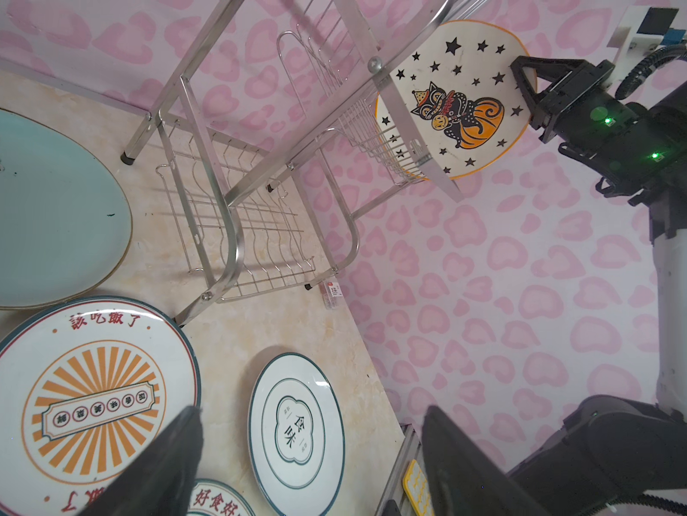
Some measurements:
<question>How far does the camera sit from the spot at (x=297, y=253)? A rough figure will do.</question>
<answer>64 cm, roughly.</answer>
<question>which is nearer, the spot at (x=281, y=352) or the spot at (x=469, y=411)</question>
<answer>The spot at (x=281, y=352) is closer.</answer>
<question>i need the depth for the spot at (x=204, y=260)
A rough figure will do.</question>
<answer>Its depth is about 32 cm.</answer>
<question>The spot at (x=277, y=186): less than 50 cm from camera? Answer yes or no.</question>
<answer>No</answer>
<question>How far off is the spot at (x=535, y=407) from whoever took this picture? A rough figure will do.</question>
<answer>Roughly 65 cm from the viewpoint.</answer>
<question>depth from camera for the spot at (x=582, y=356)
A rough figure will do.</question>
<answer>62 cm or so.</answer>
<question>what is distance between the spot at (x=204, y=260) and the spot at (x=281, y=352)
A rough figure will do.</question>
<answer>Approximately 22 cm.</answer>
